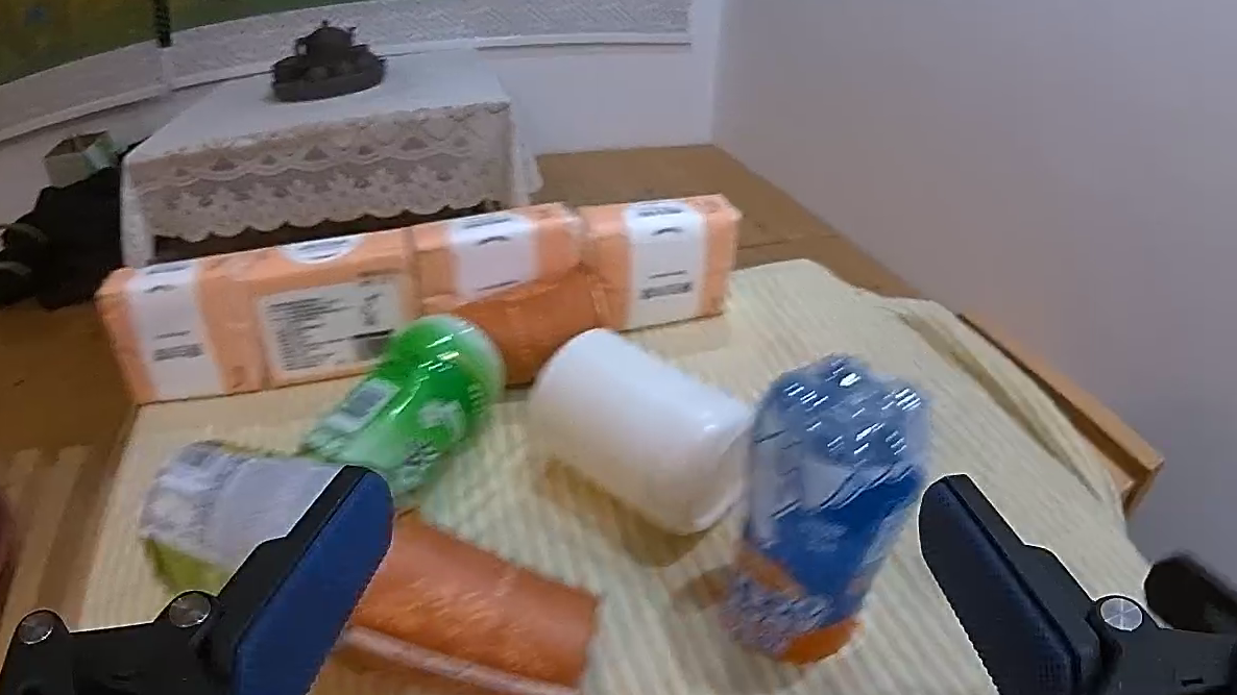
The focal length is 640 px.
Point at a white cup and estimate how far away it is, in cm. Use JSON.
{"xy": [662, 440], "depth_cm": 27.8}
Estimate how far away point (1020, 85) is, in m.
0.88
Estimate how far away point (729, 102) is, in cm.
181.8
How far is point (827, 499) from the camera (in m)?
0.19
